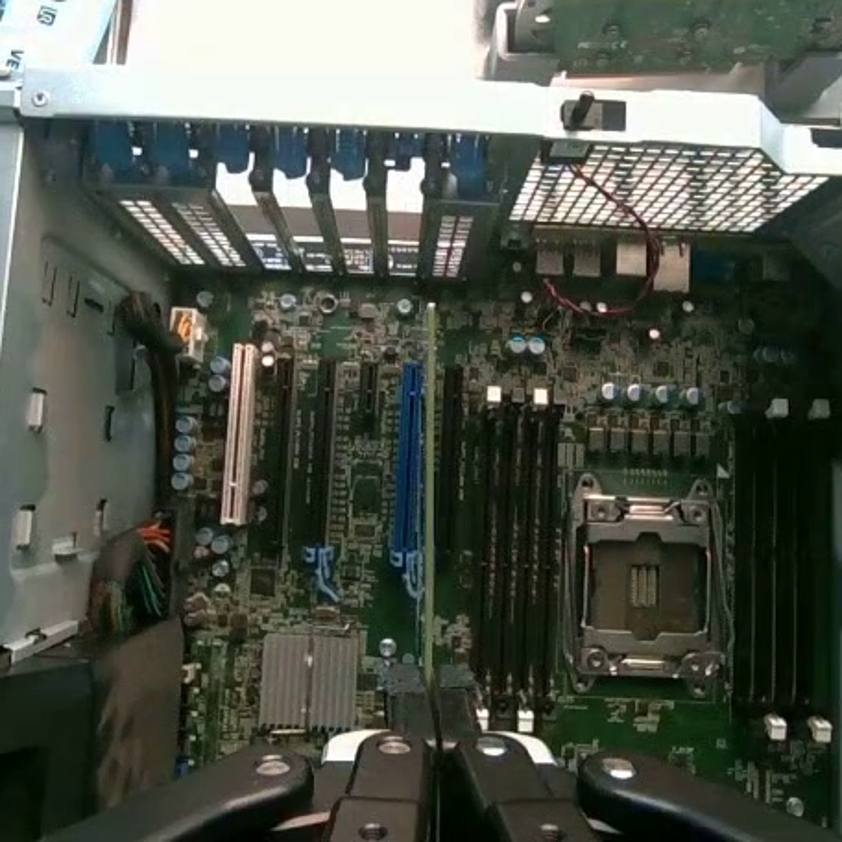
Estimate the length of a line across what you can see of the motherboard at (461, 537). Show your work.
True size ≈ 31.1 cm
Edges: (178, 540), (826, 534)
Apparent size = √((826 - 178)² + (540 - 534)²) = 648 px
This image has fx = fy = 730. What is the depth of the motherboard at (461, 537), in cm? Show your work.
Distance from the camera = focal length · true size / apparent size = 730 · 31.1 / 648 = 35.0 cm
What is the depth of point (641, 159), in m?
0.26
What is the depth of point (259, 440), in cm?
35.6
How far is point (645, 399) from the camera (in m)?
0.36
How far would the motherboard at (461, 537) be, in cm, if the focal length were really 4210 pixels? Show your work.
Distance from the camera = focal length · true size / apparent size = 4210 · 31.1 / 648 = 202.1 cm
